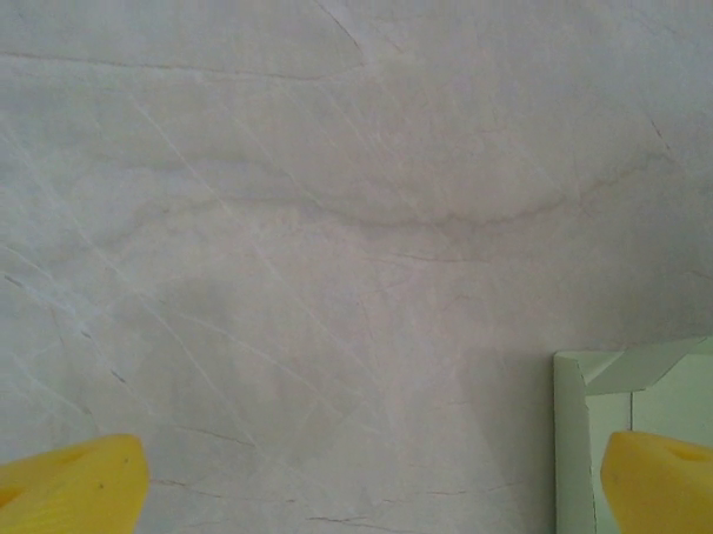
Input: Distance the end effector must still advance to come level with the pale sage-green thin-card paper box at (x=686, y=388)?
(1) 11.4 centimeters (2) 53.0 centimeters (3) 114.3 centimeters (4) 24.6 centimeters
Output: 1
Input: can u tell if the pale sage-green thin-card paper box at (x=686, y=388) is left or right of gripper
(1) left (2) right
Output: 2
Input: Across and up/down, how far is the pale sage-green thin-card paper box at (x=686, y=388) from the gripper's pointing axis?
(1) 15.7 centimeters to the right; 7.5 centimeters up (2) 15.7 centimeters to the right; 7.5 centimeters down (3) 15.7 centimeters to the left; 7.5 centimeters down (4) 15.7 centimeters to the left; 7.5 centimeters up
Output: 2
